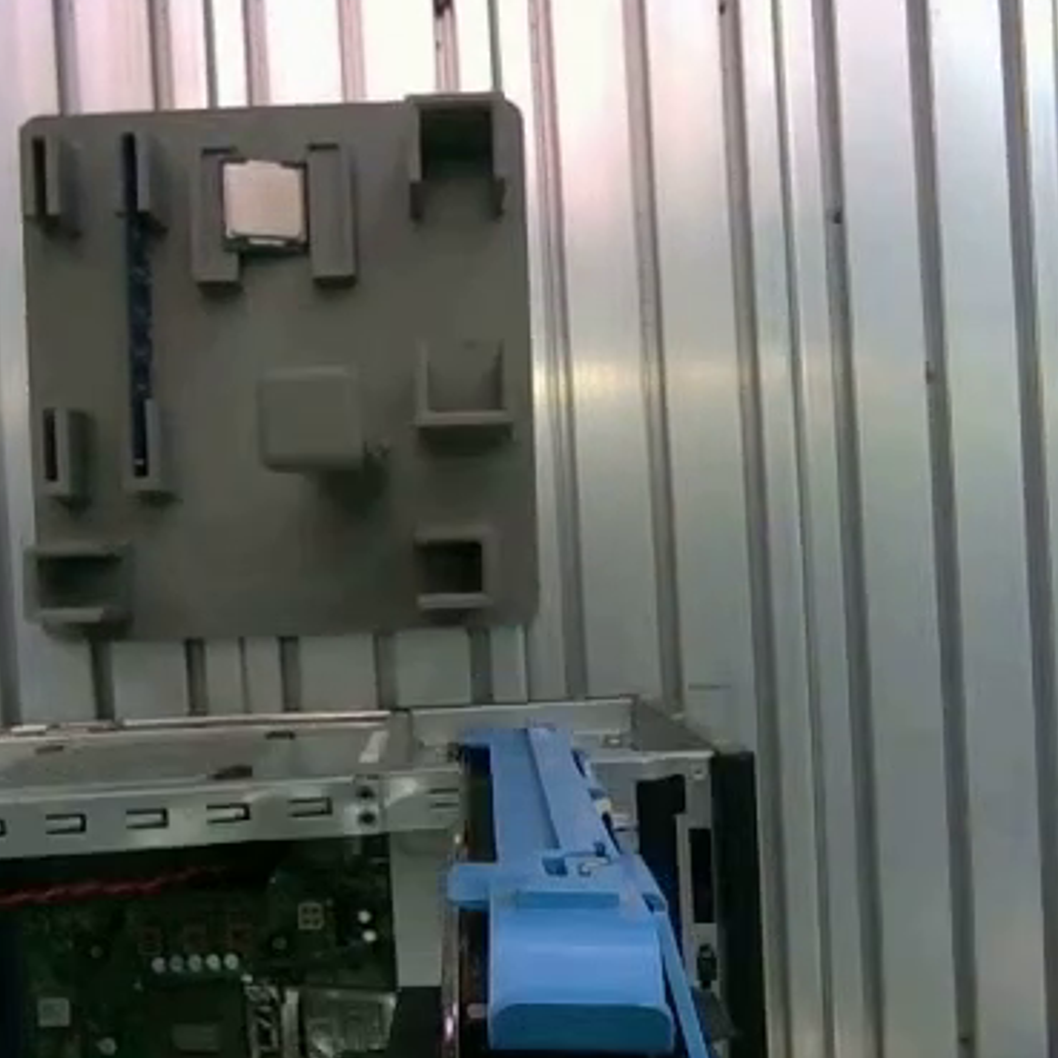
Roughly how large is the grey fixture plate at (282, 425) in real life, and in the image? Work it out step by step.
Physical span ≈ 21.5 cm
Edge pixels: (266, 111), (285, 632)
Span in pixels = √((285 - 266)² + (632 - 111)²) = 521 px
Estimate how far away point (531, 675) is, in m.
0.48
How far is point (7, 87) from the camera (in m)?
0.47
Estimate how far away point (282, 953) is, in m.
0.46
